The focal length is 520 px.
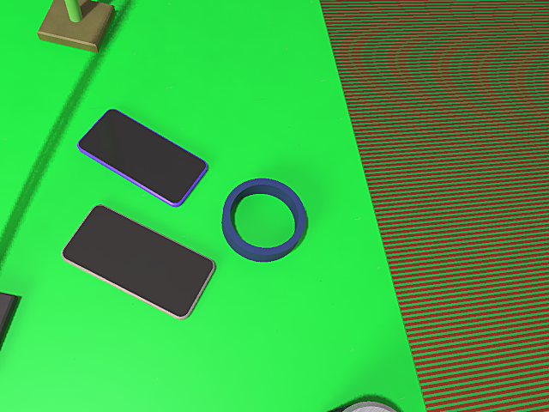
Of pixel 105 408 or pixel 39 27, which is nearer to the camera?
pixel 105 408

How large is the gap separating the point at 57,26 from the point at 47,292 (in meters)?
0.34

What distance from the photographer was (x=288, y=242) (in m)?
0.57

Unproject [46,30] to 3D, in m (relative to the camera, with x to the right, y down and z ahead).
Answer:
(-0.283, -0.218, 0.650)

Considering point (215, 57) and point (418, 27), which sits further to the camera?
point (418, 27)

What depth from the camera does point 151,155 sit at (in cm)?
60.5

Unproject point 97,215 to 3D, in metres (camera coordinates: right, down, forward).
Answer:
(-0.191, 0.010, 0.566)

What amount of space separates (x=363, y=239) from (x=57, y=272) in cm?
33.5

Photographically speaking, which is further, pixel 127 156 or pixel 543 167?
pixel 543 167

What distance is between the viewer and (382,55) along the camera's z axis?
5.340 ft

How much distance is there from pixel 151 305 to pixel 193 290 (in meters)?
0.04

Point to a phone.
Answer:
(143, 157)

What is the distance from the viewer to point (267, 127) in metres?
0.65

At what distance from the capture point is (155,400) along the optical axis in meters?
0.50

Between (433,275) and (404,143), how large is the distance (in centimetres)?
39.3

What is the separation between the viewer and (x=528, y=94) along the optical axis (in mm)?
1644

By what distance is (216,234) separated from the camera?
1.916ft

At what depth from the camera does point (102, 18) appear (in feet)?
2.20
